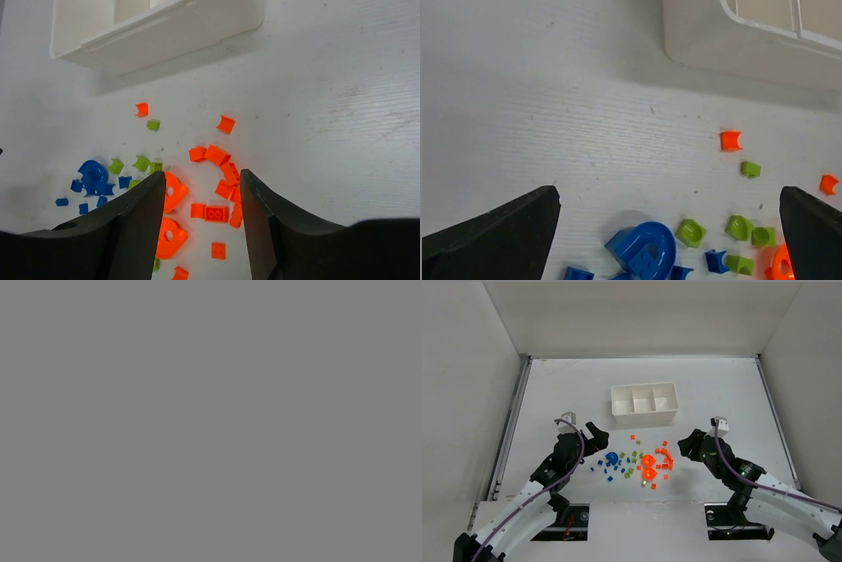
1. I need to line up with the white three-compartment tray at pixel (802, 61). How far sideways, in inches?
4 inches to the right.
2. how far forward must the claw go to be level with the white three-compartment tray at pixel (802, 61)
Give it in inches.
6 inches.
